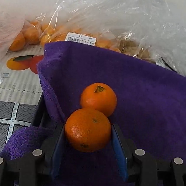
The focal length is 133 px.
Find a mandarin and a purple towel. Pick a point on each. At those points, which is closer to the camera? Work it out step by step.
Mandarin: pixel (98, 99), depth ≈ 13.9 cm
Purple towel: pixel (151, 99), depth ≈ 20.4 cm
Compare the depths: 13.9 < 20.4
Answer: mandarin
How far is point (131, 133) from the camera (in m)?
0.152
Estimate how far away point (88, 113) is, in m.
0.110
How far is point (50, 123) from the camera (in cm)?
12.3
